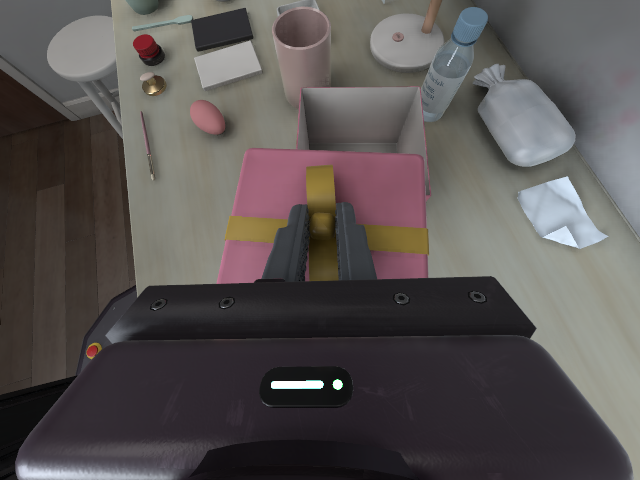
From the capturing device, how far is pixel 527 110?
0.313 m

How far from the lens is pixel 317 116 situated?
1.028 feet

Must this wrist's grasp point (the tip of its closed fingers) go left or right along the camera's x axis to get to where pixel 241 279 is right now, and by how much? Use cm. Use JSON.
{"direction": "left", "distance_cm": 5.4}

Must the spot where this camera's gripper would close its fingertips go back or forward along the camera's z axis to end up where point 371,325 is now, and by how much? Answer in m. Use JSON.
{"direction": "back", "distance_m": 0.100}

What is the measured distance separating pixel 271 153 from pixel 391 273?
0.419 ft

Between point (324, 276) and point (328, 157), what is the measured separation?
97 mm

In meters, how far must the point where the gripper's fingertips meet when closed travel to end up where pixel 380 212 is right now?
0.042

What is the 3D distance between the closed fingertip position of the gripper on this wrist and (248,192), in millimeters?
63

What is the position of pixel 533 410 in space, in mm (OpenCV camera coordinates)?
(39, 31, 45)

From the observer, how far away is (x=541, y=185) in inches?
13.13

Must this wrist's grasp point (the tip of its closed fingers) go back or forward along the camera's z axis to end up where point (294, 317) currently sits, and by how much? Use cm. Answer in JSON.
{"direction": "back", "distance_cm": 9.6}

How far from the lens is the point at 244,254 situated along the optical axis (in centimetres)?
17.2

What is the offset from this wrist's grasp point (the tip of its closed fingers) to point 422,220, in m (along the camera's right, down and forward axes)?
(0.068, 0.002, 0.007)

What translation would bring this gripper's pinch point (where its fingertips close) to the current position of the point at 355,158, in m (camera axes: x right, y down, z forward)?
(0.025, -0.047, 0.026)

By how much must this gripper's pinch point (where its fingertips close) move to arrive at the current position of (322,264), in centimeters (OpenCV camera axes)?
(0.0, 2.9, -1.9)

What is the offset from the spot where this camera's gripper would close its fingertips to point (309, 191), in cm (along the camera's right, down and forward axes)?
(-0.8, -1.6, -0.4)

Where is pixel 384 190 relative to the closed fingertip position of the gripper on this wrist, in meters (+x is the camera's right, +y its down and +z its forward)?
(0.045, -0.021, 0.016)

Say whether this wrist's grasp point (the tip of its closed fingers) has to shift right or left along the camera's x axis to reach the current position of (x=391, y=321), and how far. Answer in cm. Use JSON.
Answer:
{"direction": "right", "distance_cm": 1.7}

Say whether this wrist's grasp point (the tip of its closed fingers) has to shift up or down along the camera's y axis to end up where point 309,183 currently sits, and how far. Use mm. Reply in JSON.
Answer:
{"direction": "up", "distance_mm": 21}

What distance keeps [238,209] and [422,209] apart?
131mm
